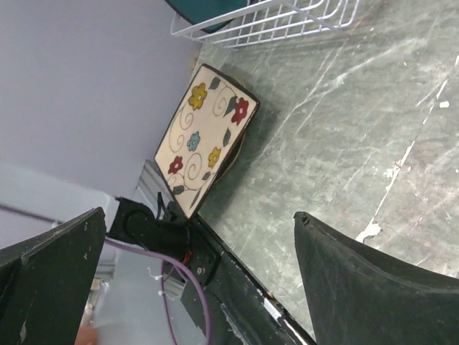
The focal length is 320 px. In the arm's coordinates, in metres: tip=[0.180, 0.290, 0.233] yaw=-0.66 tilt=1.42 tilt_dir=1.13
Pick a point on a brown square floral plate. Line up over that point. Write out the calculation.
Brown square floral plate: at (218, 107)
Where the gripper would land: (424, 263)
Offset right in the image ≈ -0.221 m
Offset up in the image ≈ 0.275 m
Image right, in the arm's axes = (cos(yaw), sin(yaw)) = (cos(-0.66), sin(-0.66)) = (0.790, -0.613)
Image up, in the arm's axes = (-sin(yaw), cos(yaw)) = (0.613, 0.790)
Move = offset right · image right + offset up · image up = -0.221 · (0.790, -0.613) + 0.275 · (0.613, 0.790) = (-0.006, 0.353) m
New position = tip + move = (0.180, 0.290) + (-0.006, 0.353) = (0.174, 0.643) m
Length of the move = √((-0.006)² + 0.353²) = 0.353 m
Lined up already (within 0.02 m)? 0.353 ≥ 0.02, so no
